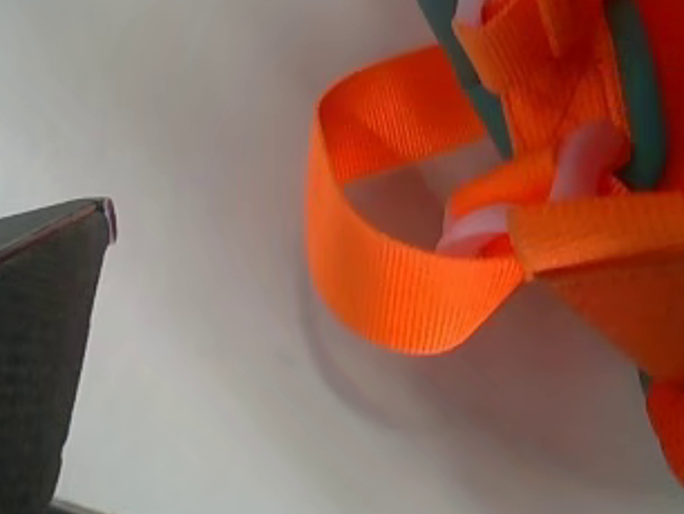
The z-distance from the camera to the spot at pixel (220, 298) is 174 millimetres.
Comparing the spot at pixel (658, 186) and the spot at pixel (425, 495), the more distant object is the spot at pixel (425, 495).
Measured from the camera, the spot at pixel (676, 461) is 129 millimetres away.
The scene depth at the spot at pixel (577, 25) is 127 millimetres.
